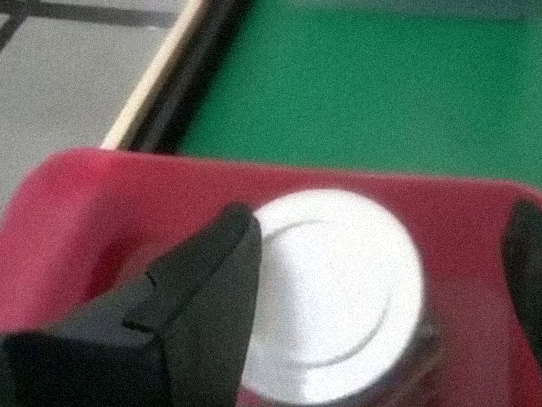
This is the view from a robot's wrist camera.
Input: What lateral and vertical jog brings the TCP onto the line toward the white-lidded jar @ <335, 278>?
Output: Left 0.009 m, down 0.005 m.
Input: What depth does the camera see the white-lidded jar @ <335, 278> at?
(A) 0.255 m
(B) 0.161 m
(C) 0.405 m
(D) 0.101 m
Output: (D)
